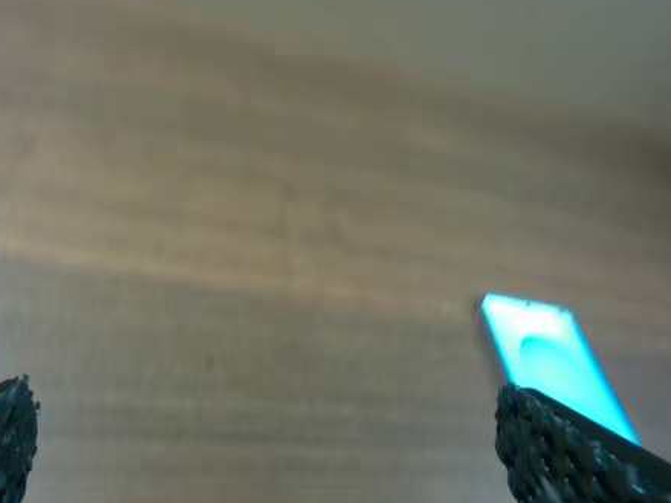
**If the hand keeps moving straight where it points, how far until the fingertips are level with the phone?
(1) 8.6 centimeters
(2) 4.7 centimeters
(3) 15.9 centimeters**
(3) 15.9 centimeters

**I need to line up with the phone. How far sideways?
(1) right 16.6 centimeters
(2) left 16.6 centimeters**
(1) right 16.6 centimeters

